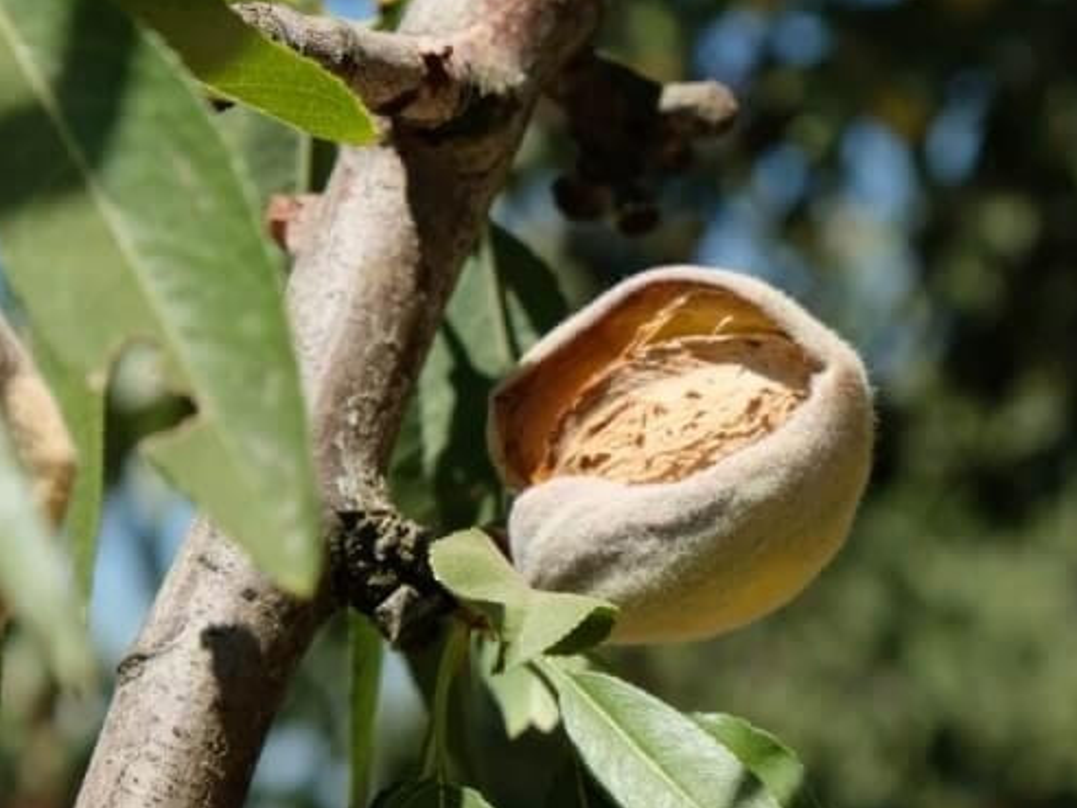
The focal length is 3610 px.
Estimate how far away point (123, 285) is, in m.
0.25
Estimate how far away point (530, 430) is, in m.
0.35
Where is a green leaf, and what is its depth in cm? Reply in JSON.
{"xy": [123, 222], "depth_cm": 25.5}
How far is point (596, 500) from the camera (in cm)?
32.4
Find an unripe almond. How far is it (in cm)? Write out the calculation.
Location: (684, 452)
Edge pixels: (508, 535), (863, 368)
Apparent size = √((863 - 508)² + (535 - 368)²) = 392 px
True size ≈ 3.6 cm
Distance from the camera = focal length · true size / apparent size = 3610 · 3.6 / 392 = 33.2 cm
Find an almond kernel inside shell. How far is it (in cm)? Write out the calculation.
Location: (655, 390)
Edge pixels: (502, 436), (800, 347)
Apparent size = √((800 - 502)² + (436 - 347)²) = 311 px
True size ≈ 2.9 cm
Distance from the camera = focal length · true size / apparent size = 3610 · 2.9 / 311 = 33.7 cm
